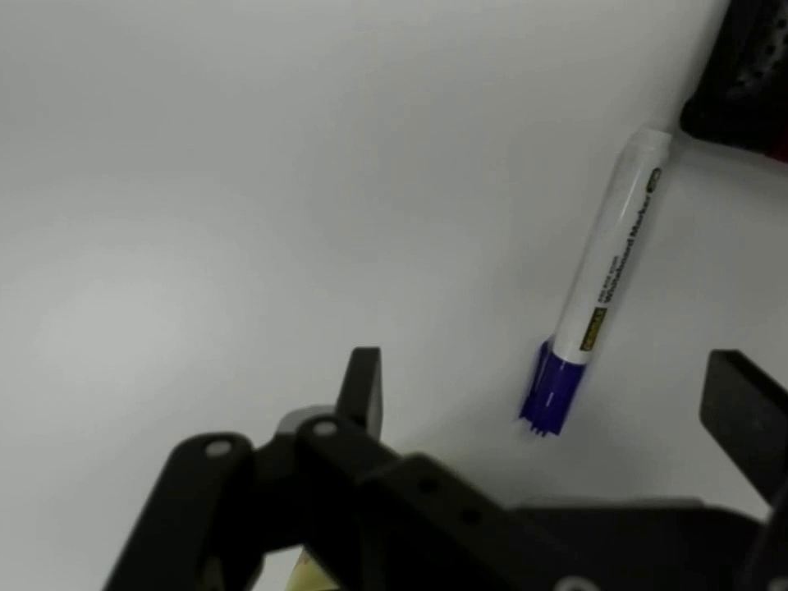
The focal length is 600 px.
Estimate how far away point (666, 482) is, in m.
0.278
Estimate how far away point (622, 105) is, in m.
0.223
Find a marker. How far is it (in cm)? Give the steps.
Pixel: (566, 351)
Edges: (536, 431), (660, 131)
Span in pixels = √((660 - 536)² + (431 - 131)²) = 325 px
Actual span ≈ 13.2 cm
Distance = focal length × actual span / span in pixels = 600 × 13.2 / 325 = 24.4 cm
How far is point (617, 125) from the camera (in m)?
0.225
